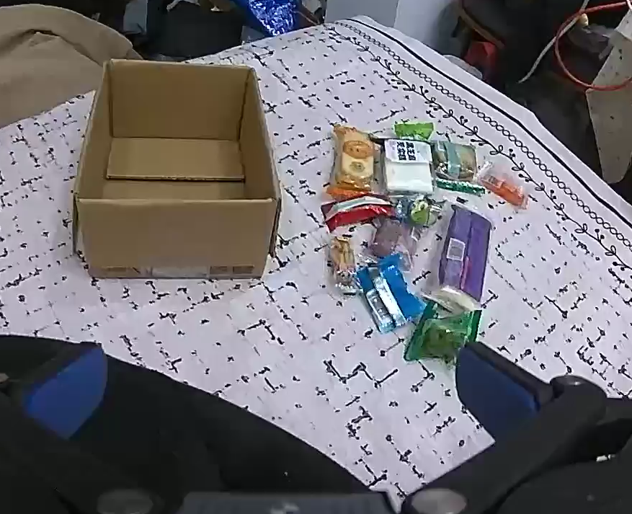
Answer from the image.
Q: The surface at (619, 146) is how far from the camera, in metres?
A: 0.88 meters
Q: How far apart are the surface at (374, 343) and the surface at (619, 146) in real space, point to point, in metres?
A: 0.75 meters
Q: So how far is the surface at (227, 373) from the surface at (145, 112), in metres?
A: 0.29 meters
Q: Would the surface at (414, 93) be farther from the viewpoint than the surface at (227, 373)? True or false?
A: true
Q: At what distance from the camera does the surface at (374, 343) appear, in metres?
A: 0.43 meters
Q: Estimate depth: the surface at (459, 194). Answer in metres.
A: 0.55 meters
Q: Can you tell how far the surface at (145, 112) is from the camera, in metres?
A: 0.51 meters
Q: Find the depth of the surface at (122, 302). Answer in metres.
A: 0.41 meters
